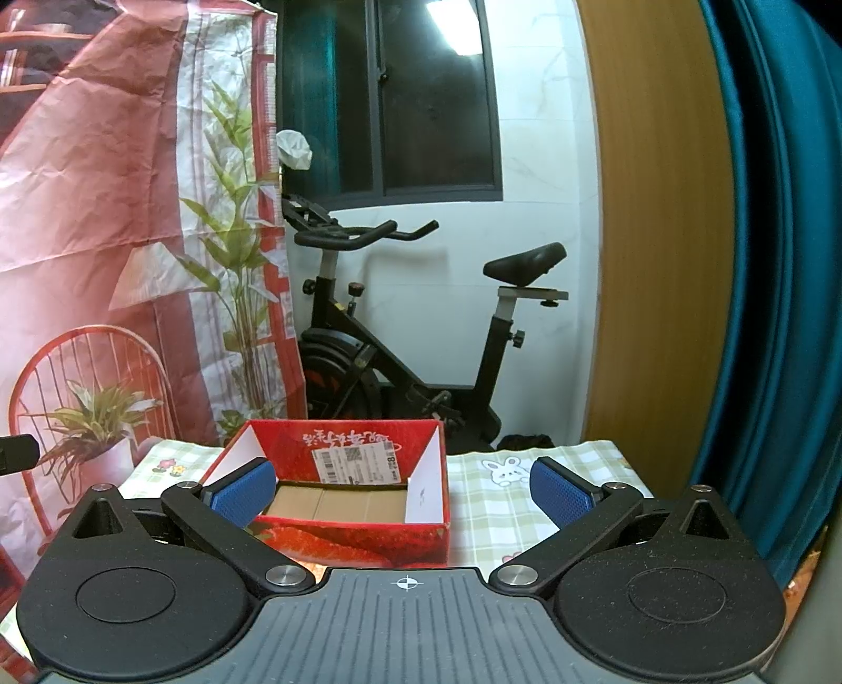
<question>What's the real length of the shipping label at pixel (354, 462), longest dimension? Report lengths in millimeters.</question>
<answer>~132 millimeters</answer>
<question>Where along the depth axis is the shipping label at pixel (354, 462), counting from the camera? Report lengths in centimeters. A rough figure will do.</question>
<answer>~60 centimeters</answer>
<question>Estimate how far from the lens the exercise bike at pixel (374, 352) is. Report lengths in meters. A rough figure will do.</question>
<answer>~1.29 meters</answer>
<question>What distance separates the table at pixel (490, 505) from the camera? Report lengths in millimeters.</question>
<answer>~568 millimeters</answer>
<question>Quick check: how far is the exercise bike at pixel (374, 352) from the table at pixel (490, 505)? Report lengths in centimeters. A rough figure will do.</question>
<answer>~81 centimeters</answer>
